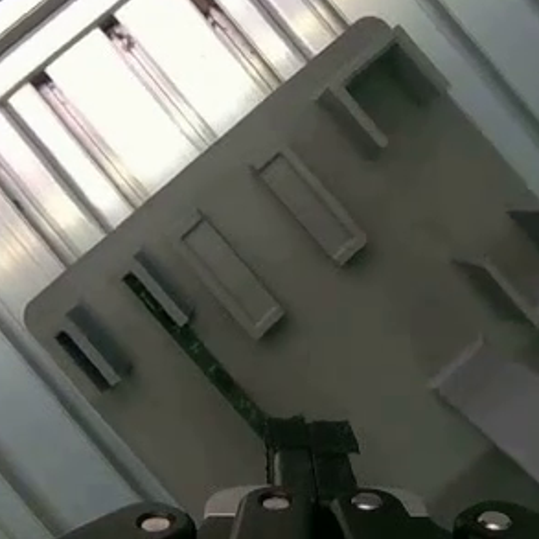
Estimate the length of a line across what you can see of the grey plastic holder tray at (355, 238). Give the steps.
True span ≈ 20.2 cm
Opposite edges: (176, 495), (529, 192)
Span in pixels = √((529 − 176)² + (495 − 192)²) = 465 px
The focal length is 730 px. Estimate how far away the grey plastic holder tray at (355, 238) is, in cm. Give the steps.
Depth = focal length × true span / span in pixels = 730 × 20.2 / 465 = 31.7 cm
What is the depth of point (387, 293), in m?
0.32
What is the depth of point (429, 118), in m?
0.32
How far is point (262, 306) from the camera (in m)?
0.31
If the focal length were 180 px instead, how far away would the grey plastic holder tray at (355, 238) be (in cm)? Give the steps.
Depth = focal length × true span / span in pixels = 180 × 20.2 / 465 = 7.8 cm
